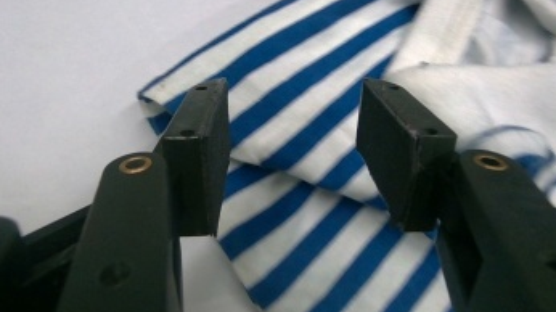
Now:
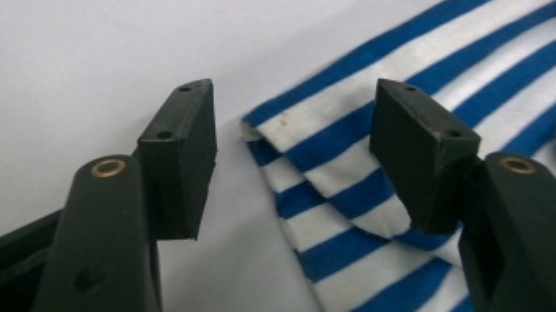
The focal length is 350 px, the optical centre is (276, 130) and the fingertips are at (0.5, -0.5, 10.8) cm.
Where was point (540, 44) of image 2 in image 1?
[377, 18]
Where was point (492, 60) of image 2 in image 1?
[339, 32]
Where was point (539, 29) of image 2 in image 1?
[372, 7]
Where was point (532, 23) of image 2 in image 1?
[363, 2]
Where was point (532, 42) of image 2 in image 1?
[369, 17]
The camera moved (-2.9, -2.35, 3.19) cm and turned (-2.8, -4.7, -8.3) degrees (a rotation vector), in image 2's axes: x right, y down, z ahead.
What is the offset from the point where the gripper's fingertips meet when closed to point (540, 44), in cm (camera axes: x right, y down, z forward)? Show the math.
Match in image 1: (377, 18)
Lens distortion: small
With the camera's turn undone = (377, 18) rotated by (2.8, 4.7, 8.3) degrees = (428, 14)
Parallax in x = 428 − 540 = -112 px
Pixels from centre = 428 − 276 = 152 px
Depth = (focal length × move right − pixels from centre × move ahead) / parallax = (350 × (-2.9) − 152 × 3.19) / (-112) = (-1015 − 484.88) / (-112) = -1499.88 / (-112) = 13.4 cm
Right of the camera = (x − centre x) × depth / focal length = (540 − 276) × 13.4 / 350 = 10.1 cm
Down from the camera = (y − centre y) × depth / focal length = (44 − 130) × 13.4 / 350 = -3.3 cm
Offset = (right, down, depth) − fingertips = (10.1, -3.3, 13.4) − (0.5, -0.5, 10.8) = (9.6, -2.8, 2.6) cm
Would the fingertips close on that exact spot? no
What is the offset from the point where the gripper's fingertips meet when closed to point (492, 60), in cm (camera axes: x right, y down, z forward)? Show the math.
Match in image 1: (339, 32)
Lens distortion: small
With the camera's turn undone = (339, 32) rotated by (2.8, 4.7, 8.3) degrees = (386, 24)
Parallax in x = 386 − 492 = -106 px
Pixels from centre = 386 − 276 = 110 px
Depth = (focal length × move right − pixels from centre × move ahead) / parallax = (350 × (-2.9) − 110 × 3.19) / (-106) = (-1015 − 350.9) / (-106) = -1365.9 / (-106) = 12.9 cm
Right of the camera = (x − centre x) × depth / focal length = (492 − 276) × 12.9 / 350 = 8.0 cm
Down from the camera = (y − centre y) × depth / focal length = (60 − 130) × 12.9 / 350 = -2.6 cm
Offset = (right, down, depth) − fingertips = (8.0, -2.6, 12.9) − (0.5, -0.5, 10.8) = (7.5, -2.1, 2.1) cm
Would the fingertips close on that exact spot? no
